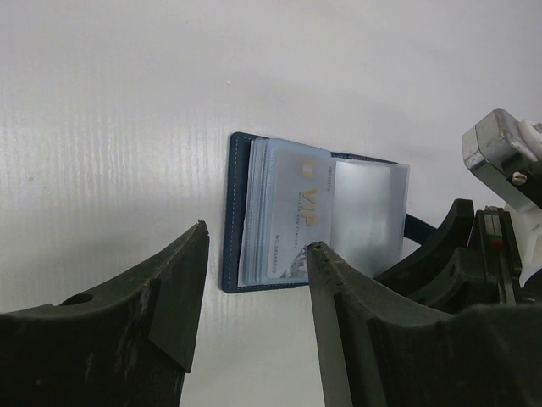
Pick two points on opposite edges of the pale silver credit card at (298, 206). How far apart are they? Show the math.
True span ~ 8.6 cm
Opposite edges: (293, 279), (303, 153)
Span in pixels = sqrt((303 - 293)**2 + (279 - 153)**2) = 126 px
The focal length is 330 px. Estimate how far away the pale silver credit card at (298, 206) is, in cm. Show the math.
Depth = focal length * true span / span in pixels = 330 * 8.6 / 126 = 22.5 cm
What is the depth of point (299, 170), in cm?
22.7
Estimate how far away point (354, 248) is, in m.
0.277
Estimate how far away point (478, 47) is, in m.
0.403
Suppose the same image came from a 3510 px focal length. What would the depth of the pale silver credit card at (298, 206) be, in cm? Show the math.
Depth = focal length * true span / span in pixels = 3510 * 8.6 / 126 = 239.6 cm
